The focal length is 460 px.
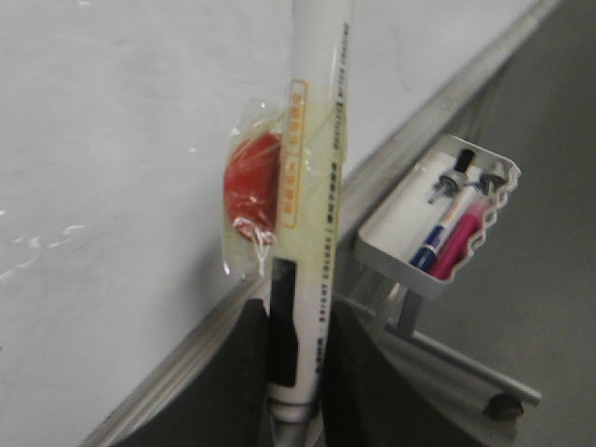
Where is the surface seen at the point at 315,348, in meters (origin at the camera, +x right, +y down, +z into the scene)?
(0.004, 0.031, 0.099)

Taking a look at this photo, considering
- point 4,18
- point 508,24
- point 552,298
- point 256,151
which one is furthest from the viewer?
point 552,298

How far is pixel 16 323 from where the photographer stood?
123 millimetres

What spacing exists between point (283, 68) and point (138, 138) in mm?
78

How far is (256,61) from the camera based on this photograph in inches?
7.64

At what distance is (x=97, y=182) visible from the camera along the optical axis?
14.3 cm

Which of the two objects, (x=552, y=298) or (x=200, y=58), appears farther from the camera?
(x=552, y=298)

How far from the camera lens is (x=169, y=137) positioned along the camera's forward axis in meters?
0.16

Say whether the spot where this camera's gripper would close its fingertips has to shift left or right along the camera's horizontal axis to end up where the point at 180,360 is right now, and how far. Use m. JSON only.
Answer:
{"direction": "left", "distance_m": 0.038}

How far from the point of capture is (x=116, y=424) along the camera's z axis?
13.5 cm

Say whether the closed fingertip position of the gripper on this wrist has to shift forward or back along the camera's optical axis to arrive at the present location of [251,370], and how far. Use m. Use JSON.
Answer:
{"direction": "back", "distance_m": 0.036}

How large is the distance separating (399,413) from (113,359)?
0.10m

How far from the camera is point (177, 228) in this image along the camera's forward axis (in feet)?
0.52

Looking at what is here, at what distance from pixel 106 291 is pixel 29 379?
2.9cm

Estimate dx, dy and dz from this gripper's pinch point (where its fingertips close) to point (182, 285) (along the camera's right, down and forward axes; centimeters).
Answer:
(-3.9, -0.6, 3.9)

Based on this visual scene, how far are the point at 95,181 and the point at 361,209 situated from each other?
11.6cm

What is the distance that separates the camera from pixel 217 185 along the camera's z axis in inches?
6.71

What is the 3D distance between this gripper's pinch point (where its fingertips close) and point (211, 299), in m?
0.05

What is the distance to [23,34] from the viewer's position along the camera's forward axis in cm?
13.6

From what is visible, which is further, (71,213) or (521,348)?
(521,348)

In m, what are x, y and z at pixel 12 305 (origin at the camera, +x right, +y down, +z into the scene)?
(-0.076, 0.027, 0.123)

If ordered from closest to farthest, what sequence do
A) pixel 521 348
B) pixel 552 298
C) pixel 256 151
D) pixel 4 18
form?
pixel 256 151
pixel 4 18
pixel 521 348
pixel 552 298

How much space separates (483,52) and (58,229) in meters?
0.31

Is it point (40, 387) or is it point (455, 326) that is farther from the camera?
point (455, 326)

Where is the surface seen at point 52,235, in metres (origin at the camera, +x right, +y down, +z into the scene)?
(-0.070, 0.009, 0.132)

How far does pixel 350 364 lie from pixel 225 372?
23 millimetres

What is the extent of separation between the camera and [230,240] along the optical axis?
116 mm
